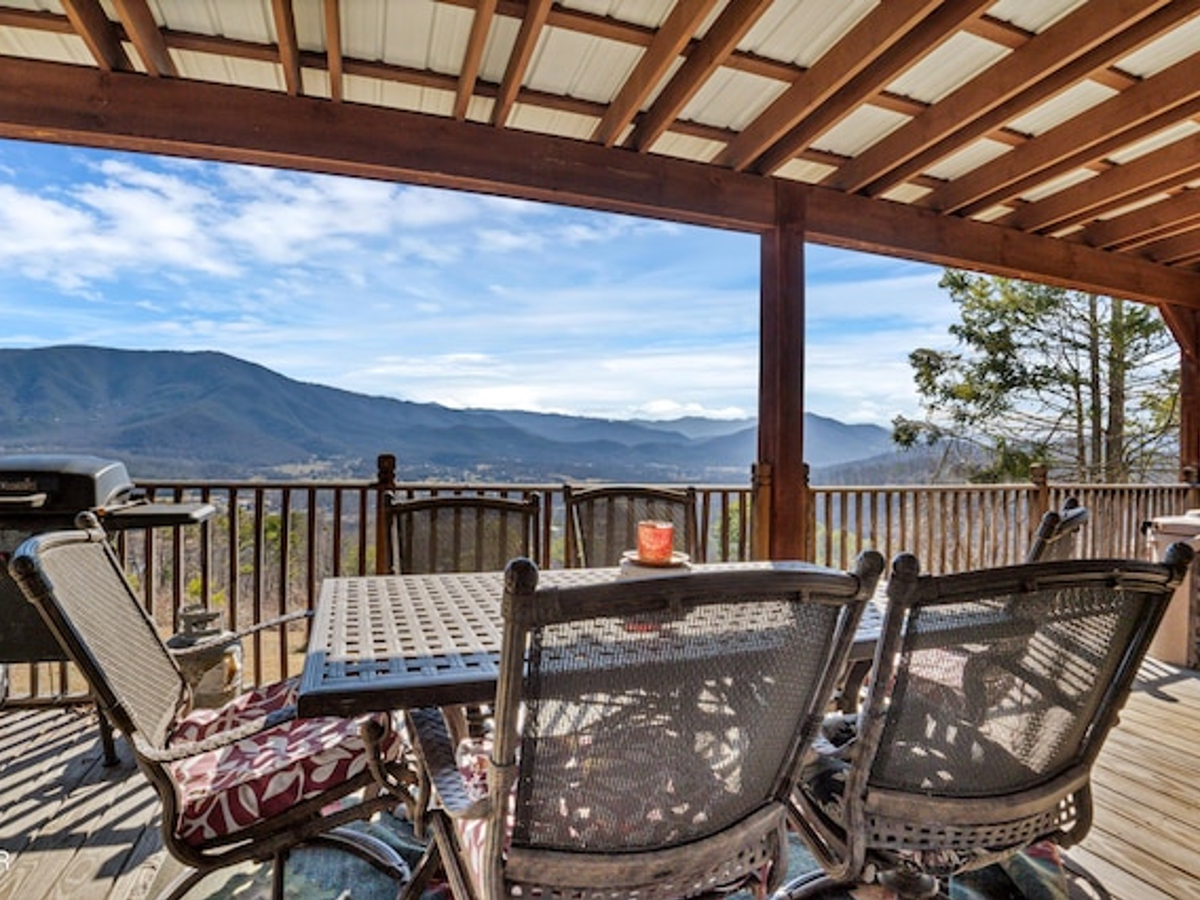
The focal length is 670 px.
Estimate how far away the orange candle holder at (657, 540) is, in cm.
176.7
